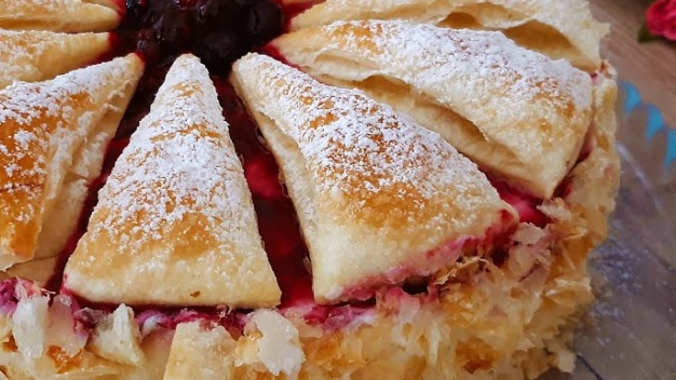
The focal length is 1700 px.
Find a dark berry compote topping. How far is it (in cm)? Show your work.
Pixel: (199, 15)
Opposite edges: (125, 15), (282, 14)
Size in pixels = √((282 − 125)² + (15 − 14)²) = 157 px
Real size ≈ 4.4 cm
Distance from the camera = focal length × real size ÷ size in pixels = 1700 × 4.4 ÷ 157 = 47.6 cm
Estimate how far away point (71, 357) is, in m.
0.392
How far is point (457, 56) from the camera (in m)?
0.447
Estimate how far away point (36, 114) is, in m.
0.424
